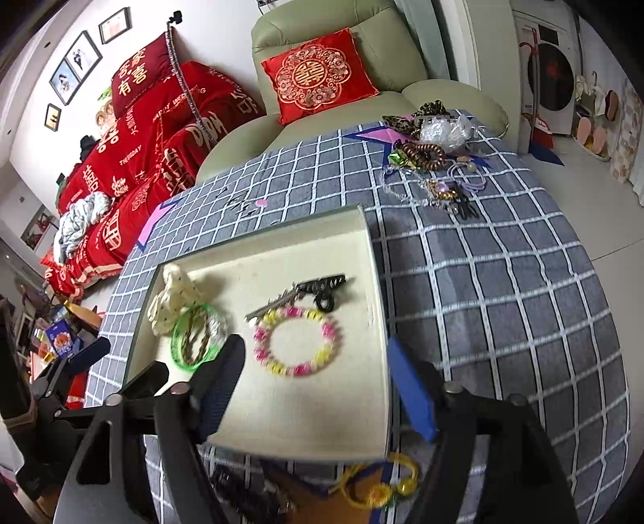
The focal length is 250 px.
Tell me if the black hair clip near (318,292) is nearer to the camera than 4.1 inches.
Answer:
No
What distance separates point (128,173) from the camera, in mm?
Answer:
It's about 1366 millimetres away.
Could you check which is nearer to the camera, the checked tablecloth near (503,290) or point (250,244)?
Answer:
The checked tablecloth near (503,290) is closer to the camera.
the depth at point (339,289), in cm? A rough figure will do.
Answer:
Estimated at 22 centimetres.
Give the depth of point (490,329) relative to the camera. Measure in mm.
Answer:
Its depth is about 154 millimetres.
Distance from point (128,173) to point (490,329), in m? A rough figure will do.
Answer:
About 2.13 metres.
